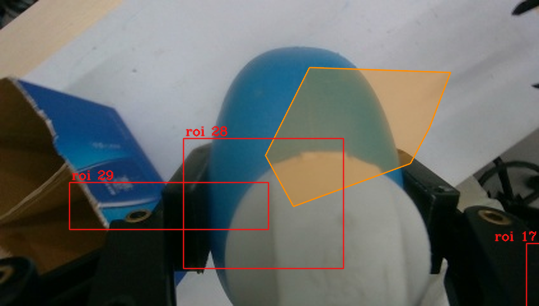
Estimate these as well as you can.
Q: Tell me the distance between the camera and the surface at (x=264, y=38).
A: Approximately 396mm
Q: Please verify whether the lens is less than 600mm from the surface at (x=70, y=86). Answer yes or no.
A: Yes
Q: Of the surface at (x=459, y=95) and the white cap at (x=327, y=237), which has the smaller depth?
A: The white cap at (x=327, y=237)
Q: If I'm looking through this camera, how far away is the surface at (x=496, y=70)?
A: Approximately 390mm
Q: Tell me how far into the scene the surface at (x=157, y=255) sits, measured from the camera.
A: Approximately 61mm
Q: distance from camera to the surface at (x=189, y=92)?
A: Approximately 400mm
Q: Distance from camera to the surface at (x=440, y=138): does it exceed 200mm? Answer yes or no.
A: Yes
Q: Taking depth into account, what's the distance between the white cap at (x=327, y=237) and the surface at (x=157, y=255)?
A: Approximately 38mm
